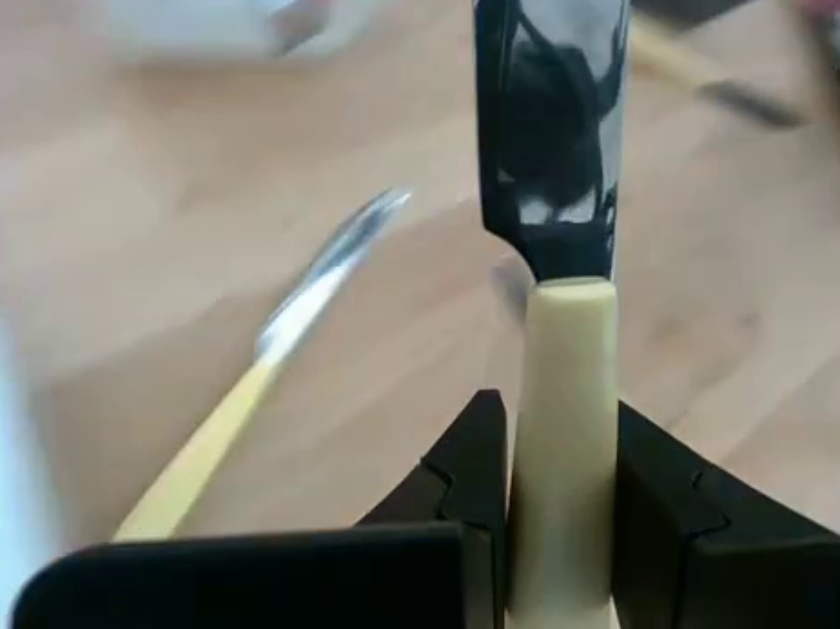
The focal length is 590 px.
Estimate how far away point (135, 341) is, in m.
0.251
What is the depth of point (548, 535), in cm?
7.8
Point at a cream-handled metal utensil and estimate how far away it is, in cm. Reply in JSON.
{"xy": [166, 503], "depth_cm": 24.9}
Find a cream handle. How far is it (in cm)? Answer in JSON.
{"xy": [568, 405], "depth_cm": 7.9}
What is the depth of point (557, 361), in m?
0.079
